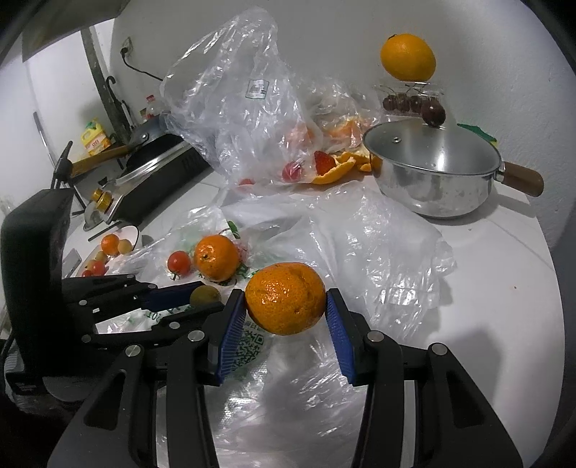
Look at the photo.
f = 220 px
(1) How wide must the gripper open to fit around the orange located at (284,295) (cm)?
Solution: It's about 4.2cm across.
